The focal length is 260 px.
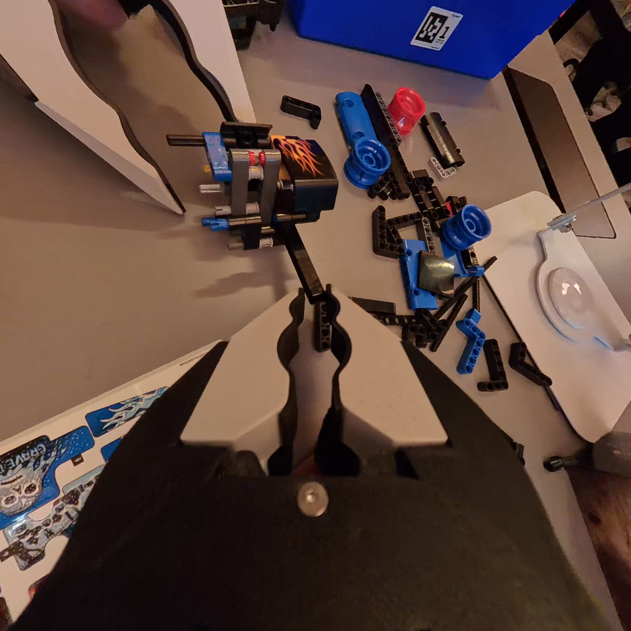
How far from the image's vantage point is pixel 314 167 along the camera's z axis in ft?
0.440

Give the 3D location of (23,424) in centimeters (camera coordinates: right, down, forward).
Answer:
(-12.6, 4.7, 11.4)

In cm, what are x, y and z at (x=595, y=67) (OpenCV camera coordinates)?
(154.9, -137.2, 146.3)

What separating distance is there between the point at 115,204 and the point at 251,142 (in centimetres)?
8.7

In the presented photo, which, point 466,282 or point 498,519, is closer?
point 498,519

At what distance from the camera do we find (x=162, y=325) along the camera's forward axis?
142mm

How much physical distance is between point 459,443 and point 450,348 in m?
0.158

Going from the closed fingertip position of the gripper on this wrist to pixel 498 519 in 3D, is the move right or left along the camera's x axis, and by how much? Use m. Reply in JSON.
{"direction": "right", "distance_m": 0.034}

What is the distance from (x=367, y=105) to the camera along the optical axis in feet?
0.777

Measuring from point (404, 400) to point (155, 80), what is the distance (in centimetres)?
24.7

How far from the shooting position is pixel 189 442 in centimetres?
6.3

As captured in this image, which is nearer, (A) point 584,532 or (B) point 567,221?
(A) point 584,532

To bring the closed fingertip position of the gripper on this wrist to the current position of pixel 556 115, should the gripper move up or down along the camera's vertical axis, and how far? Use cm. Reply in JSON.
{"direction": "up", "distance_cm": 26.8}

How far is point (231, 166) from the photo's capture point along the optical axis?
11.6 centimetres

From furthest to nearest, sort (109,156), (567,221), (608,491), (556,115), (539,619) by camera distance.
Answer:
(556,115)
(567,221)
(608,491)
(109,156)
(539,619)

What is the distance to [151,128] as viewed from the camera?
6.61 inches

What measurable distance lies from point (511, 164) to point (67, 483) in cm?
45.1

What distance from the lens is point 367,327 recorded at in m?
0.101

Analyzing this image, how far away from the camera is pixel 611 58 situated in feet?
4.361

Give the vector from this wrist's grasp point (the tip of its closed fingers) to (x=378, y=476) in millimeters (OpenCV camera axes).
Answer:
(13, 49, -97)

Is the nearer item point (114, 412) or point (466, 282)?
point (114, 412)

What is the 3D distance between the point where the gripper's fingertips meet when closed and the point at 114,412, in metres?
0.116

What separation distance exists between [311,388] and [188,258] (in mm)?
106

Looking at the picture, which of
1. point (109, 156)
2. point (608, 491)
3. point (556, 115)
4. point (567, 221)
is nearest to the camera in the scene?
point (109, 156)

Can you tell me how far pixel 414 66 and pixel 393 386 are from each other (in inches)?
14.39

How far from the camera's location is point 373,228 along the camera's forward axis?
0.206 meters

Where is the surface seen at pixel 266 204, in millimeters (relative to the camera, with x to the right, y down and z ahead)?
(-25, -57, 136)
